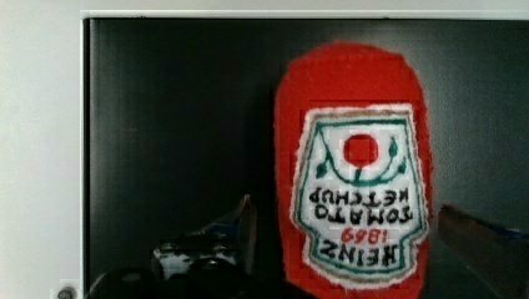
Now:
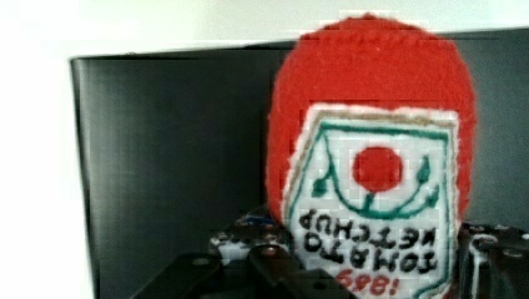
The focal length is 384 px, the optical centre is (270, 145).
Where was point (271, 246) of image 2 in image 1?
on the gripper
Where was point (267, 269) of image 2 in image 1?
on the gripper
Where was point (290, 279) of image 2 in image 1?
on the gripper
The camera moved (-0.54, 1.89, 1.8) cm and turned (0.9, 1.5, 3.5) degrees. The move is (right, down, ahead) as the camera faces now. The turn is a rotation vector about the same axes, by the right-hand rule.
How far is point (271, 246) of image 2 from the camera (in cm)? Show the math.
Match in image 1: it moves with the camera, so can't triangulate
Depth: about 11.3 cm
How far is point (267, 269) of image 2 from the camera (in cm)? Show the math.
Match in image 1: it moves with the camera, so can't triangulate
Depth: about 10.0 cm
